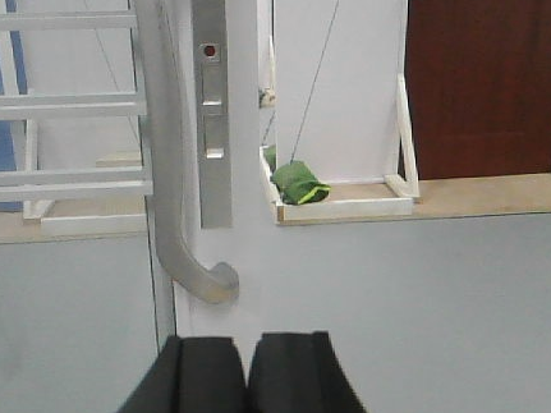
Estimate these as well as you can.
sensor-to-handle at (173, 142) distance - 0.485 metres
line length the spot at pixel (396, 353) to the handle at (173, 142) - 1.457 metres
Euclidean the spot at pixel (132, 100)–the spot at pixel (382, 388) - 1.331 metres
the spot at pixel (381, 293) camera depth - 2.146 metres
